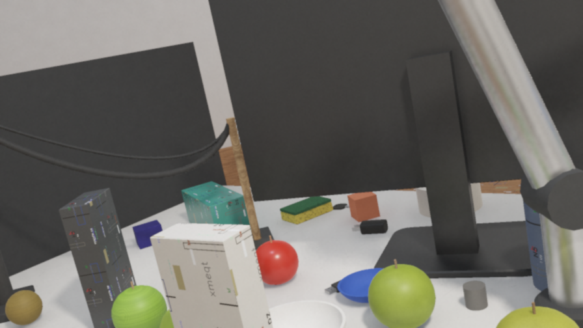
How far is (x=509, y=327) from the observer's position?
0.483 m

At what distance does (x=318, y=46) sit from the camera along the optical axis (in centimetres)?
80.4

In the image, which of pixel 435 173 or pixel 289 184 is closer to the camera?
pixel 435 173

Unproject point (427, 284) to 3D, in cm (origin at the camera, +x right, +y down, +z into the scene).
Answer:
(14.8, 13.0, 62.3)

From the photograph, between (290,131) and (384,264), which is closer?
(384,264)

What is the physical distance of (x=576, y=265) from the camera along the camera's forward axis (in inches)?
21.18

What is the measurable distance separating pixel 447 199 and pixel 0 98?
86.6 centimetres

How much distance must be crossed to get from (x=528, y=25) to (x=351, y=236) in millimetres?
432

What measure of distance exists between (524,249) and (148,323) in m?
0.494

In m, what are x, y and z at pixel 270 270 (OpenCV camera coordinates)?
(-0.029, 0.148, 0.800)

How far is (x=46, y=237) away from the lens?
1.182 metres

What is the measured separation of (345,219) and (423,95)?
0.370m

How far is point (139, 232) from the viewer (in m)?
1.121

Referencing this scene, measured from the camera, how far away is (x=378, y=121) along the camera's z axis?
801 millimetres

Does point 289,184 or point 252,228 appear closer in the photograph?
point 289,184

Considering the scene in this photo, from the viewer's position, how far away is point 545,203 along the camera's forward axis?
52.0 centimetres

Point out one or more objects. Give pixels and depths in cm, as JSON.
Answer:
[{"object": "box", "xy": [97, 252], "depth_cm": 76.7}, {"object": "block", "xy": [364, 206], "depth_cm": 101.9}, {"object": "ball", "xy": [23, 307], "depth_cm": 85.0}]

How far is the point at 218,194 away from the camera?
1.118 m
